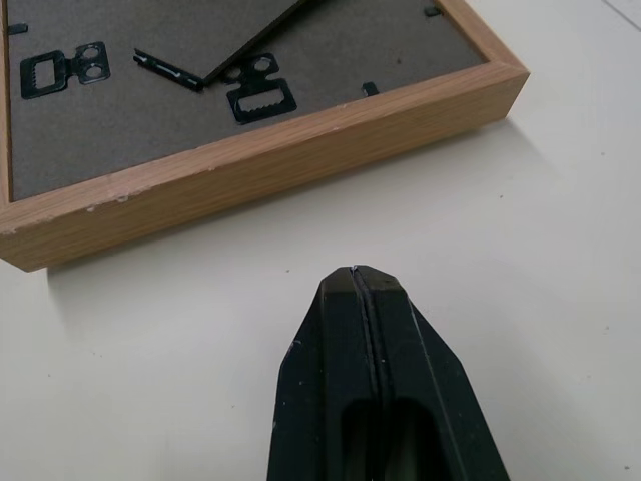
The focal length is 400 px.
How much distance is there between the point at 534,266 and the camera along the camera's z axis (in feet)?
0.417

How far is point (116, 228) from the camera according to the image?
12.1 centimetres

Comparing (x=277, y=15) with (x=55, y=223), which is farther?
(x=277, y=15)

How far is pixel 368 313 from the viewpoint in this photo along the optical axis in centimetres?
7.1

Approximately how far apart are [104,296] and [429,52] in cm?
14.1

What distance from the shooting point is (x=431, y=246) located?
13.1 cm

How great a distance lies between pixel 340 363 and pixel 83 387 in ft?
0.290

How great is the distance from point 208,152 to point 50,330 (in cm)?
7.2

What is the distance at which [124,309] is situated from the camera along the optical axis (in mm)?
122

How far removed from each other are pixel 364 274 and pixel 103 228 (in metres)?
0.082

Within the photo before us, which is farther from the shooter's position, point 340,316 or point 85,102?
point 85,102

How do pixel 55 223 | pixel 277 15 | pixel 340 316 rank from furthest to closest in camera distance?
pixel 277 15, pixel 55 223, pixel 340 316

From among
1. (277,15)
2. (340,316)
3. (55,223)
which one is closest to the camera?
(340,316)

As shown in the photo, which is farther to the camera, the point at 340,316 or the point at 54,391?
the point at 54,391

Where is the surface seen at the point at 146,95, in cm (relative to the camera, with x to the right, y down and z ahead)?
(-5.8, -5.0, 13.5)

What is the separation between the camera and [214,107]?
13.2cm

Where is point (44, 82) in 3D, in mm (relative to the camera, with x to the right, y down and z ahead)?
(-97, -56, 140)

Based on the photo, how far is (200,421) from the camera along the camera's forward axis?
0.349ft

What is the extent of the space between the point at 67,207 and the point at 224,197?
0.145 ft

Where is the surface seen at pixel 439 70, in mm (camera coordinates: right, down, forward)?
(44, -60, 140)

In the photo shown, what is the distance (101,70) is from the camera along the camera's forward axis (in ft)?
0.466

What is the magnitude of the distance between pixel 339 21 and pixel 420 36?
3.2 cm

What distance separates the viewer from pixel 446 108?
0.134 metres
